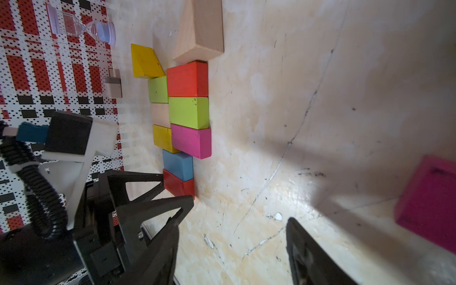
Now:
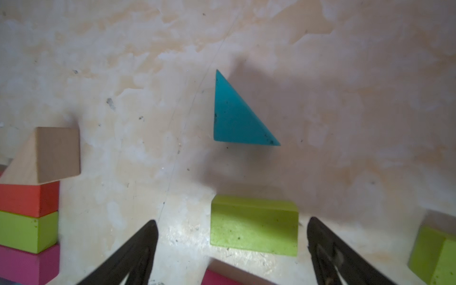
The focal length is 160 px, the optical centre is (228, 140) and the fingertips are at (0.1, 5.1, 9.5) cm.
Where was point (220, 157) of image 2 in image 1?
out of view
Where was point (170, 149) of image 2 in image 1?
out of view
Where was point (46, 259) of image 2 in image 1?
[203, 137]
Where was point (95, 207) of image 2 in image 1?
[238, 86]
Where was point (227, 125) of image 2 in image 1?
out of view
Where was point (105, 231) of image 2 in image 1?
[249, 110]
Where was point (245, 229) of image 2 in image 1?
out of view
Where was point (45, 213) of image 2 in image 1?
[200, 95]
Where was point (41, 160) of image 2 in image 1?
[197, 19]
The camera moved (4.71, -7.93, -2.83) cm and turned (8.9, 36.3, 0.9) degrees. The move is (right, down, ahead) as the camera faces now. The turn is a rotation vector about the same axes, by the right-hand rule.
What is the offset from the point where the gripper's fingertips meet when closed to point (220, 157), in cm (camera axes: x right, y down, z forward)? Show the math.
Match in image 1: out of view, so can't triangulate
Depth by eye ≈ 12.8 cm
Right of the camera = (x − centre x) × depth / focal length = (220 − 228) × 12.8 / 160 = -0.6 cm
Down from the camera = (y − centre y) × depth / focal length = (157 − 140) × 12.8 / 160 = 1.4 cm
Offset = (right, down, depth) − fingertips = (-0.6, 1.4, 12.8) − (0.1, 5.1, 9.5) = (-0.7, -3.7, 3.3) cm
Between the fingers? no
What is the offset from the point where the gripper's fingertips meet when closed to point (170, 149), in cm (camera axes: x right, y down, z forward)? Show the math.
Match in image 1: out of view, so can't triangulate
Depth by eye ≈ 13.4 cm
Right of the camera = (x − centre x) × depth / focal length = (170 − 228) × 13.4 / 160 = -4.9 cm
Down from the camera = (y − centre y) × depth / focal length = (149 − 140) × 13.4 / 160 = 0.8 cm
Offset = (right, down, depth) − fingertips = (-4.9, 0.8, 13.4) − (0.1, 5.1, 9.5) = (-5.0, -4.3, 3.9) cm
Between the fingers? no
